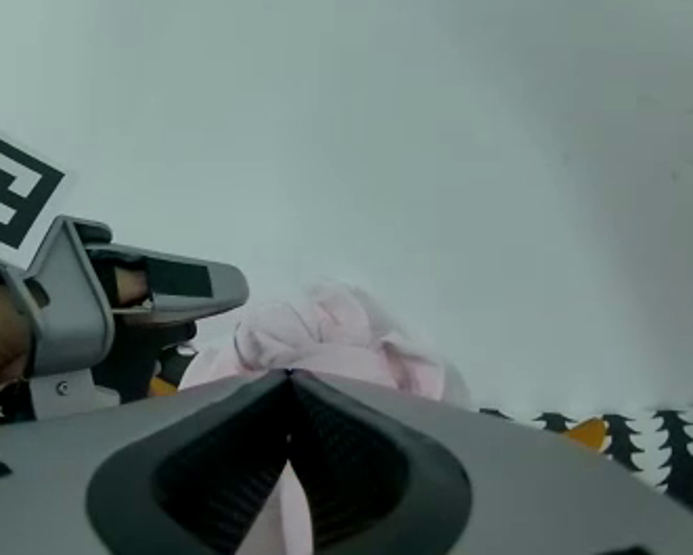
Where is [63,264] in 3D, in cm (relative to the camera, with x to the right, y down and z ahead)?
(-10.9, 0.0, 9.5)

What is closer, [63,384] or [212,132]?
[63,384]

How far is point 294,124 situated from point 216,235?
17.4cm

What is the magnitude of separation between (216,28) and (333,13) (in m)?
0.145

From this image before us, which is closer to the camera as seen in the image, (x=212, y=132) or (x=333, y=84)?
(x=333, y=84)

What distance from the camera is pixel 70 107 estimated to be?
0.393 meters

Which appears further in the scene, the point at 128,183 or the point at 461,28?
the point at 128,183

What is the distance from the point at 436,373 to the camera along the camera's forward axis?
31.4 centimetres

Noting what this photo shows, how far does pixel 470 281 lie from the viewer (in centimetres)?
28.7

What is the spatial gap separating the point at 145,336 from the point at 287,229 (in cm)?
20.3

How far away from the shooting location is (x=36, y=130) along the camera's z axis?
46.0 centimetres

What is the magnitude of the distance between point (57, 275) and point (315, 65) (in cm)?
26.8

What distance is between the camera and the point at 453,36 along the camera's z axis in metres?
0.206

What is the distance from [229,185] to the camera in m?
0.336

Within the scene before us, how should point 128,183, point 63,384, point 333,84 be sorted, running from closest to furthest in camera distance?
point 63,384
point 333,84
point 128,183

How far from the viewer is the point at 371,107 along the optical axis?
25.2cm

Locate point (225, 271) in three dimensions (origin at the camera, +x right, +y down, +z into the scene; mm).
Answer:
(-76, -2, 191)

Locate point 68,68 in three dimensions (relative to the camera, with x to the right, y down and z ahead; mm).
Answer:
(-512, -368, 363)

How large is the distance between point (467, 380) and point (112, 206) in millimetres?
568

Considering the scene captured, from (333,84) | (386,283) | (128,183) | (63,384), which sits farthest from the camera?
(128,183)

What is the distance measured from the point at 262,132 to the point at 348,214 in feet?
0.411

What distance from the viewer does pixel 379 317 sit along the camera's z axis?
328 mm

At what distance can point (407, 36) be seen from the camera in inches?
8.52
